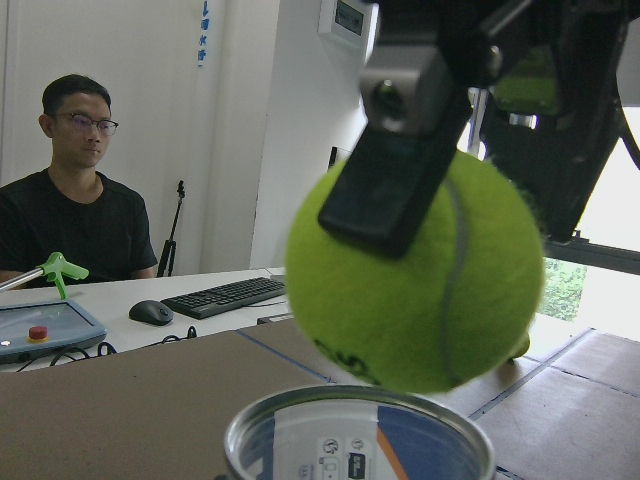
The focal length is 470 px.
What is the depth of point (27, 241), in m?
1.287
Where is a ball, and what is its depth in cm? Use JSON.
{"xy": [425, 320], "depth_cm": 10.3}
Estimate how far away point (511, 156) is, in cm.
16.5
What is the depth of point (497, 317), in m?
0.106
